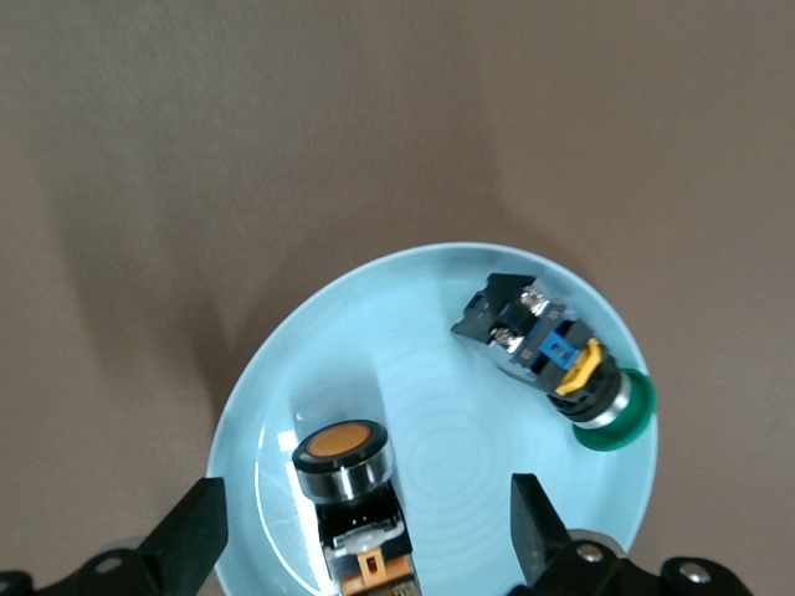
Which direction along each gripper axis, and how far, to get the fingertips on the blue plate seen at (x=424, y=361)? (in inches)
Right by 0.8 in / up by 1.4 in / forward by 1.3 in.
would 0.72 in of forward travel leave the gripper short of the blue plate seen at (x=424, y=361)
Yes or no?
Yes.
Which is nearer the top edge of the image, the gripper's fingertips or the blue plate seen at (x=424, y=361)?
The blue plate seen at (x=424, y=361).
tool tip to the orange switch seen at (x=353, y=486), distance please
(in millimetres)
8 mm.
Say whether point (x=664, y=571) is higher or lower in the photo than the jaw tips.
Lower.
